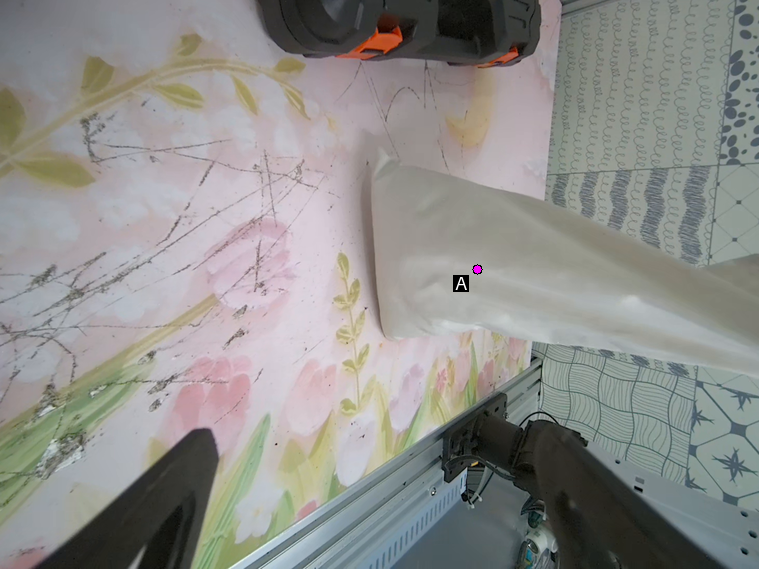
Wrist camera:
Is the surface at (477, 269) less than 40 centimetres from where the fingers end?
yep
